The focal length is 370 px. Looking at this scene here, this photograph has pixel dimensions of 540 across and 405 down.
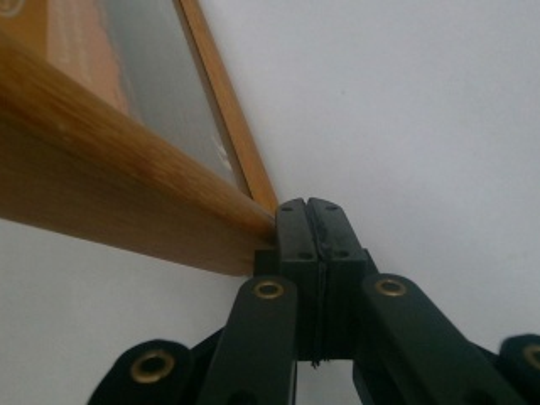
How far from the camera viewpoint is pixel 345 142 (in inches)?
5.90

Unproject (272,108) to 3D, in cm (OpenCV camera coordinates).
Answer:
(0.1, -4.0, 15.7)

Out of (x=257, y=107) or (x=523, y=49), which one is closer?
(x=257, y=107)

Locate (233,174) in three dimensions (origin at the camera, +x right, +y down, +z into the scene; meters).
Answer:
(-0.013, -0.010, 0.129)

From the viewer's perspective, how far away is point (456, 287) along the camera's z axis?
0.123 m

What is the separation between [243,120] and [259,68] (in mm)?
34

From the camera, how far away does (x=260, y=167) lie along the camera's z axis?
0.134 m

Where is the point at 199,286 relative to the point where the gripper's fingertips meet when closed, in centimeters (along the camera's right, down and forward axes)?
(-3.3, 2.1, 0.9)

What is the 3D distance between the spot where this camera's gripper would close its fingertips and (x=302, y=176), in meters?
0.034

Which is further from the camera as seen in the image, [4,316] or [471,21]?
[471,21]

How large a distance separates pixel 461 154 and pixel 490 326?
0.068 metres

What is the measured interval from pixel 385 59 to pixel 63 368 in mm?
177

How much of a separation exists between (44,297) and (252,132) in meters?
0.093

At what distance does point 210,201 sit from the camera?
0.062m

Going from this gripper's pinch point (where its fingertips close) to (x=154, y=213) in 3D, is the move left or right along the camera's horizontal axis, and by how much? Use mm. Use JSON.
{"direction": "left", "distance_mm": 28}

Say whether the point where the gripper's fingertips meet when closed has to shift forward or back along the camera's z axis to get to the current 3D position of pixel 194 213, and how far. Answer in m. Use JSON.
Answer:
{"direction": "back", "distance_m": 0.052}

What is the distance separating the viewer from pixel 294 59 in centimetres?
17.0

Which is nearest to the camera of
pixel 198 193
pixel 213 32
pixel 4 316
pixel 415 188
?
pixel 198 193

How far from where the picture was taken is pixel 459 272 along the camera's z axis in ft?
0.413

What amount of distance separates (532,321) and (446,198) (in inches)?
1.95

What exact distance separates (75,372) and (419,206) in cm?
12.7

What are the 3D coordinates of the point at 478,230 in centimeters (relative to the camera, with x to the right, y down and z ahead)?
(7.7, 1.0, 13.3)

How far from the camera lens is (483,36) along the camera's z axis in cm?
18.2

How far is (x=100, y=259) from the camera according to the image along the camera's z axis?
0.125m

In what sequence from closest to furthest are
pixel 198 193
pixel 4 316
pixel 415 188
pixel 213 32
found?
1. pixel 198 193
2. pixel 4 316
3. pixel 415 188
4. pixel 213 32

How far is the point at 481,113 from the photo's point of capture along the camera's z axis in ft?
0.521
